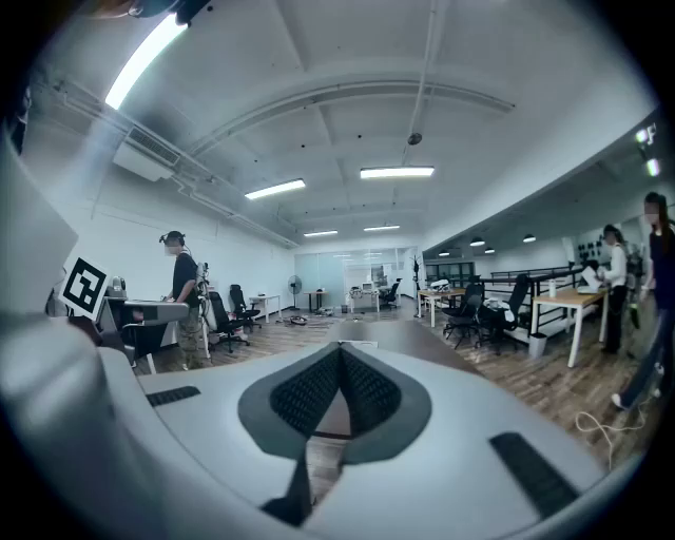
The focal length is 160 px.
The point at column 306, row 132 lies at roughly 210 centimetres from the camera.
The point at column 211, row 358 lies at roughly 187 centimetres from the camera.
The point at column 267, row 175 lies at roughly 309 centimetres from the camera.
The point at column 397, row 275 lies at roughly 550 centimetres from the camera.
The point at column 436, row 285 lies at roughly 316 centimetres from the camera.
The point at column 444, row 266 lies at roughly 544 centimetres from the camera.
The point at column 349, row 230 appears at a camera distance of 583 centimetres.
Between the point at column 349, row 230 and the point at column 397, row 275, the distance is 239 centimetres.
